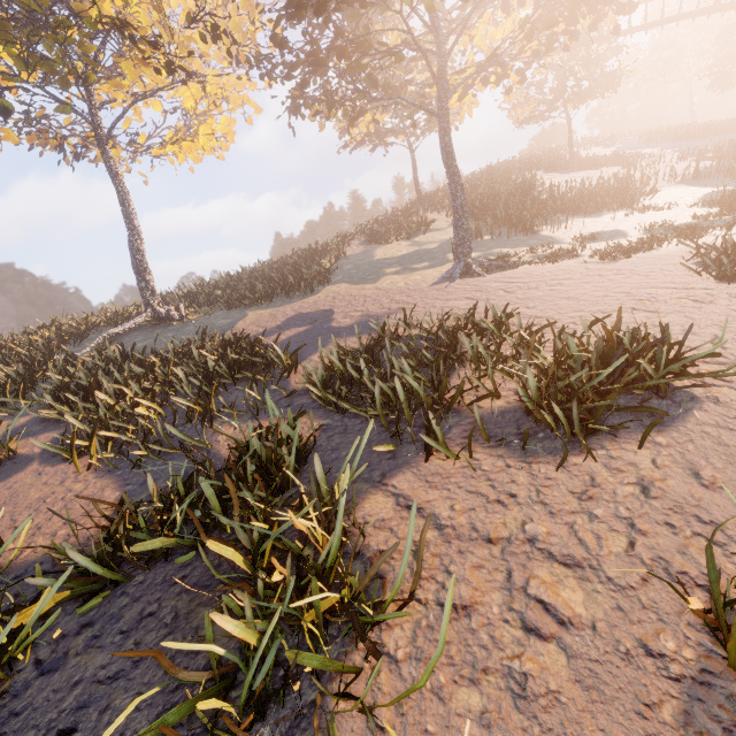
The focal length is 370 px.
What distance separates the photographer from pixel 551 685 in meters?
2.74

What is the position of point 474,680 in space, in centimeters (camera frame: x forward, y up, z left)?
(282, -239, -82)

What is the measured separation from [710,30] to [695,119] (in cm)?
1000

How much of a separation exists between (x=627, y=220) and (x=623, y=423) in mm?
18528

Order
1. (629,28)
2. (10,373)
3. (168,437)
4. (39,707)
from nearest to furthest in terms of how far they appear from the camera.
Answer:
(39,707) < (168,437) < (10,373) < (629,28)

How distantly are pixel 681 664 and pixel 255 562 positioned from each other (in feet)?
12.1

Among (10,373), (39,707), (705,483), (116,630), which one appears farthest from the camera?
(10,373)

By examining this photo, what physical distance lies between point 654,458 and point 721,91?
196ft

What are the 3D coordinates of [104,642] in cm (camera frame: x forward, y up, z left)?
(359, -268, 257)

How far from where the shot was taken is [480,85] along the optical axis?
18844 millimetres

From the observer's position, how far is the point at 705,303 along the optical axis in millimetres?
8469

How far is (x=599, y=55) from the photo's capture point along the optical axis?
1049 inches

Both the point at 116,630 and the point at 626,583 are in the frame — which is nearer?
the point at 626,583

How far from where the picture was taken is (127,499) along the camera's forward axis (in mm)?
4492

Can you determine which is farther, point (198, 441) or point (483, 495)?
point (198, 441)

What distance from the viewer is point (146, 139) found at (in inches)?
811

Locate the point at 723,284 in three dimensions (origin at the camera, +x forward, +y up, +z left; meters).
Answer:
(9.33, 2.11, -9.02)

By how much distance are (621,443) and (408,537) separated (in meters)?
3.43

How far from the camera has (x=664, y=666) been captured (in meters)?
2.78

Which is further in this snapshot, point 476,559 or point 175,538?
point 175,538

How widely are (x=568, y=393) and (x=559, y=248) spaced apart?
12.6 meters

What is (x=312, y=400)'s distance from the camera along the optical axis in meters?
7.77

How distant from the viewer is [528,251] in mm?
16609
